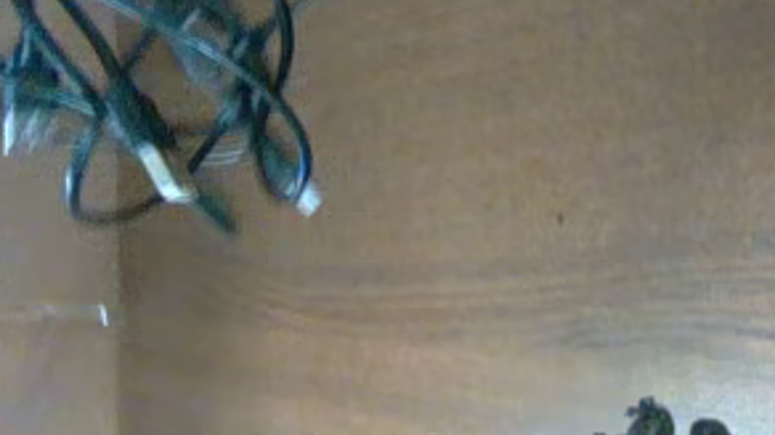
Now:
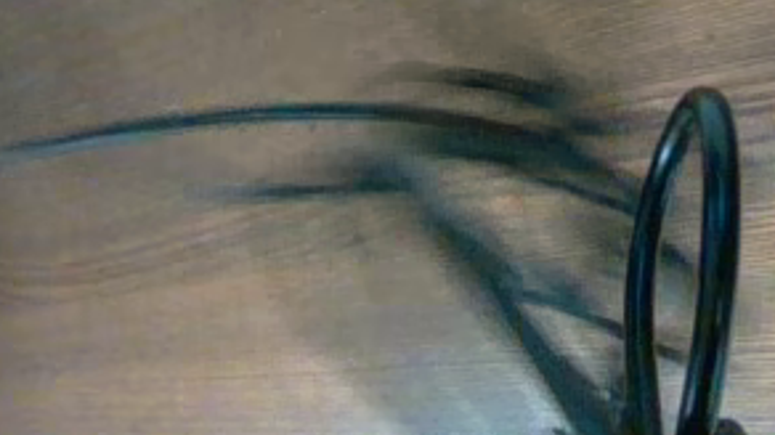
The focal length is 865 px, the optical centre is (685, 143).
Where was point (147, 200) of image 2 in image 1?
[389, 252]
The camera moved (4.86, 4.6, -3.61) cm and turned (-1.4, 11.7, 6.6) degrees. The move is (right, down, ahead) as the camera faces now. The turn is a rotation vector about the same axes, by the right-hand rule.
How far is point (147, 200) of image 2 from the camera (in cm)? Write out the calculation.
In image 1: (389, 252)
Lens distortion: small
Without the rotation = (389, 252) rotated by (1.4, -11.7, -6.6) degrees = (191, 287)
Shift in y = 287 - 200 = 87 px
Pixels from centre = 287 - 143 = 144 px
Depth = (focal length · move down - pixels from centre · move ahead) / shift = (865 · 4.6 - 144 · (-3.61)) / 87 = (3979 - (-519.84)) / 87 = 4498.84 / 87 = 51.7 cm
